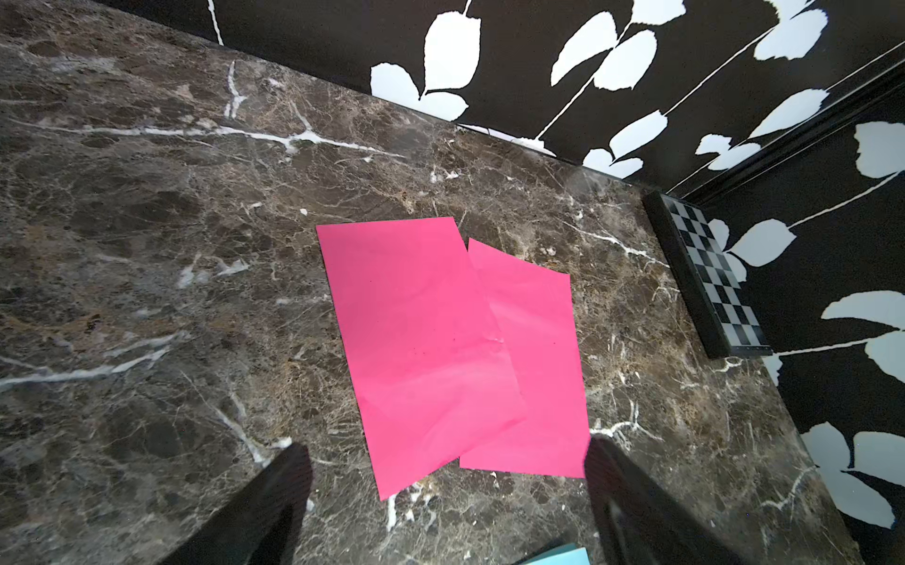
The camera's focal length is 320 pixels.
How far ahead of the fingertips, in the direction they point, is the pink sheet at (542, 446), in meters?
The pink sheet at (542, 446): 0.133 m.

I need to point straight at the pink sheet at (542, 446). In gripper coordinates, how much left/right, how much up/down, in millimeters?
Go 91 mm to the right and 178 mm down.

